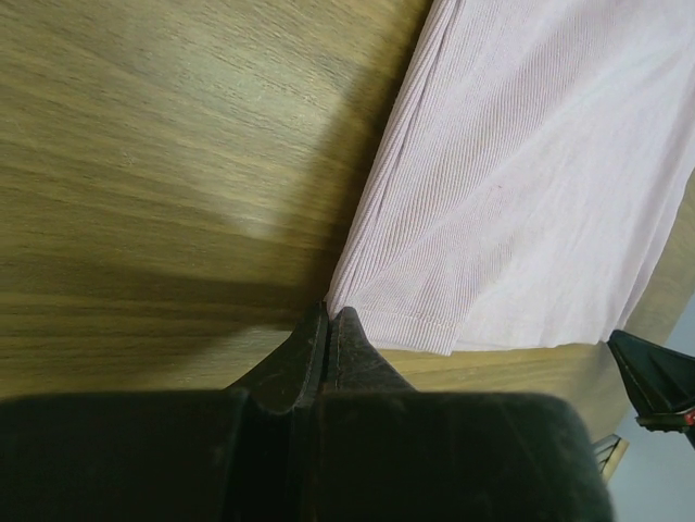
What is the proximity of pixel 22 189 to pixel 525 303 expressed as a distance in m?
0.258

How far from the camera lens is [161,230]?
114mm

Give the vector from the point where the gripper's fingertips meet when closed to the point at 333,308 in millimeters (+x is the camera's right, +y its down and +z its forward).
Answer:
(0, -2, 1)

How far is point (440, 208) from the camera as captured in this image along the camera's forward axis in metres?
0.177

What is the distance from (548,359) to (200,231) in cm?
31.5

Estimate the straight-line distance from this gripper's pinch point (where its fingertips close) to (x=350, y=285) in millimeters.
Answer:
14

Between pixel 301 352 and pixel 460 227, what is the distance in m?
0.121

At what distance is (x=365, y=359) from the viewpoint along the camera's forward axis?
0.093 meters

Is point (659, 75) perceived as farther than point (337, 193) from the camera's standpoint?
Yes

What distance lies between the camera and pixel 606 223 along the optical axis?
0.300 m

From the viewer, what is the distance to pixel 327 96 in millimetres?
129

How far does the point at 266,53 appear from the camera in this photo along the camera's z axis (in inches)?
4.45

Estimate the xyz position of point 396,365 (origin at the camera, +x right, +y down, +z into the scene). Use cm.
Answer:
(2.3, 4.9, 21.2)

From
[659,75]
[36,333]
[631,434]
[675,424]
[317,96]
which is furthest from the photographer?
[631,434]

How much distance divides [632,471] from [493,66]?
799 mm

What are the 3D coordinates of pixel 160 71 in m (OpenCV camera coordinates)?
(-0.045, -0.046, 0.099)

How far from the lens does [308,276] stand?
0.153m

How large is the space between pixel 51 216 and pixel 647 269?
45.8 centimetres

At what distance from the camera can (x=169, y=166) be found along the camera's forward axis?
0.358 ft

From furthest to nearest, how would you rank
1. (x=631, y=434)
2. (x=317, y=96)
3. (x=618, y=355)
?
(x=631, y=434)
(x=618, y=355)
(x=317, y=96)

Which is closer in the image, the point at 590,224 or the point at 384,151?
the point at 384,151

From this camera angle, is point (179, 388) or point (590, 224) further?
point (590, 224)

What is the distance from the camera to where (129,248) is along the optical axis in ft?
0.364

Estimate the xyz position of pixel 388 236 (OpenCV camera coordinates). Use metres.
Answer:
(0.015, -0.012, 0.164)

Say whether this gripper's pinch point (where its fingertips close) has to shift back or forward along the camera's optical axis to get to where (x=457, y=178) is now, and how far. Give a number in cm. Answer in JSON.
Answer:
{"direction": "forward", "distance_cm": 2.8}

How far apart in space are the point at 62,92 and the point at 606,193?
0.302 meters

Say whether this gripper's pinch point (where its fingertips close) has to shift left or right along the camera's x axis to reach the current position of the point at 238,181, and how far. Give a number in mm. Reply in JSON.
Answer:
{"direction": "left", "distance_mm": 26}
